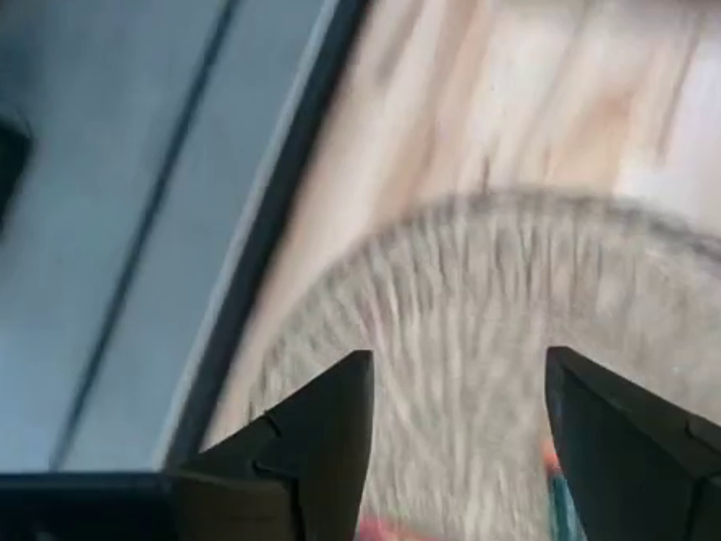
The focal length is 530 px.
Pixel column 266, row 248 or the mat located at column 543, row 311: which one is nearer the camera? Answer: the mat located at column 543, row 311
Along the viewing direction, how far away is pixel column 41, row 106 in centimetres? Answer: 256 centimetres
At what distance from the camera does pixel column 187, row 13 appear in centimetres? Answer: 215 centimetres
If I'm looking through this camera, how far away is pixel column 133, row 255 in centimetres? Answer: 197 centimetres
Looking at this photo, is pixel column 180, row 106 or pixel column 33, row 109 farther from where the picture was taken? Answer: pixel column 33, row 109
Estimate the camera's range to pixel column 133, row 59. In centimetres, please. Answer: 226 centimetres
